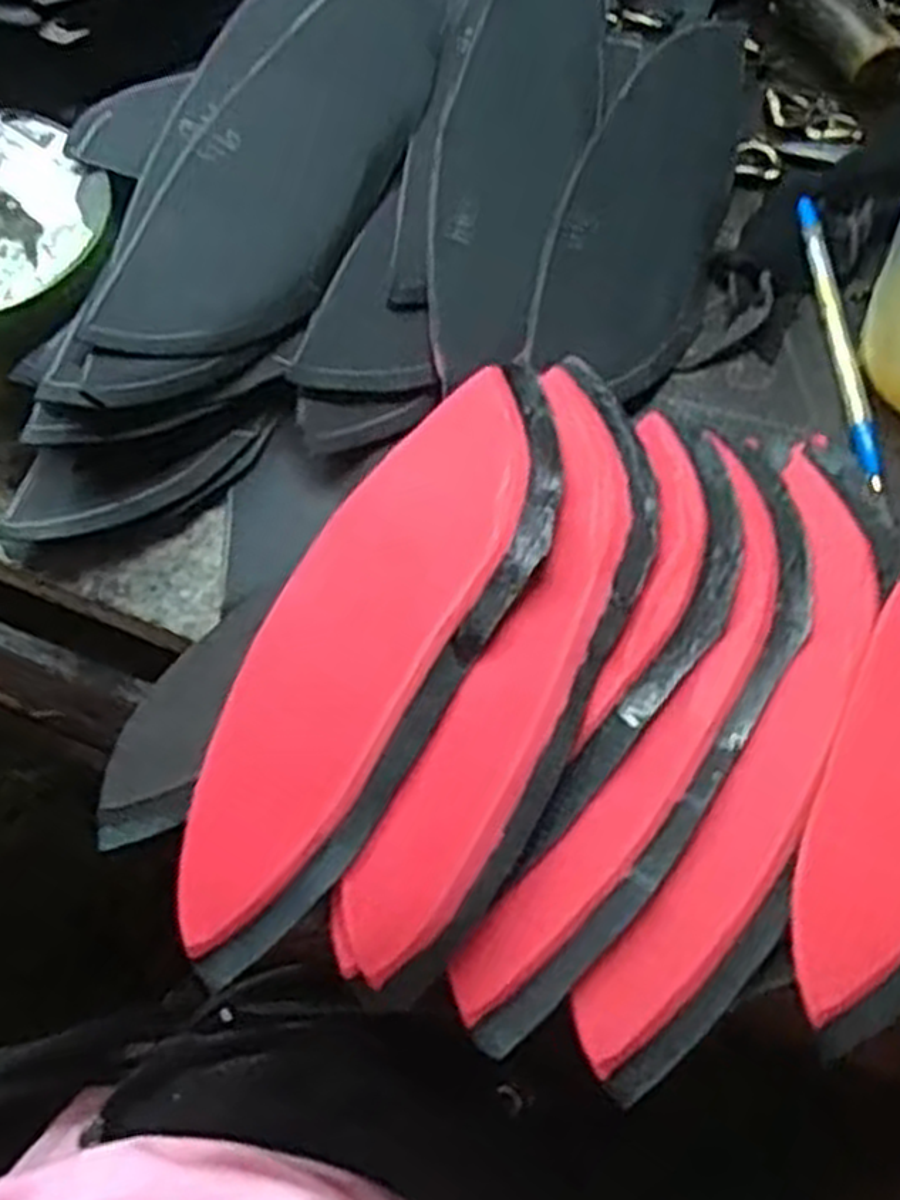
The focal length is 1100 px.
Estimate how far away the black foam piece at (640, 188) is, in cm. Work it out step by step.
Opposite edges: (718, 20), (621, 399)
Physical size across the line of sight ≈ 16.3 cm
Apparent size = √((718 - 621)² + (399 - 20)²) = 391 px
Depth = focal length × physical size / apparent size = 1100 × 16.3 / 391 = 45.9 cm
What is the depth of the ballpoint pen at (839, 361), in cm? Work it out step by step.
Opposite edges: (803, 194), (877, 493)
Physical size across the line of sight ≈ 12.1 cm
Apparent size = √((877 - 803)² + (493 - 194)²) = 308 px
Depth = focal length × physical size / apparent size = 1100 × 12.1 / 308 = 43.2 cm
